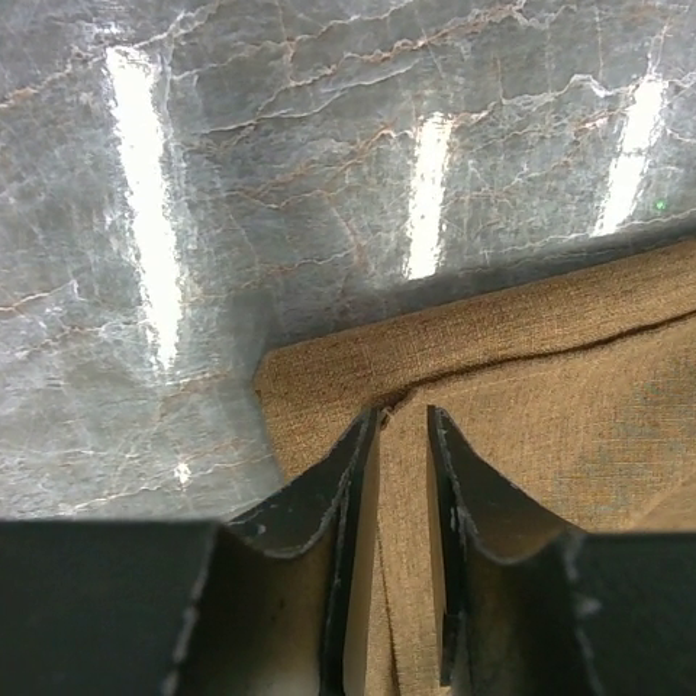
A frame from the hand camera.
In the approach direction, what's the distance between the fingertips and the cloth located at (656, 390)? Use a full sentence. -> The axial distance from the jaws to the cloth located at (656, 390) is 1.6 in.
Please report the left/right offset of the cloth located at (656, 390) from the gripper. Use a full sentence. -> The left/right displacement of the cloth located at (656, 390) relative to the tool tip is 3.7 in right.
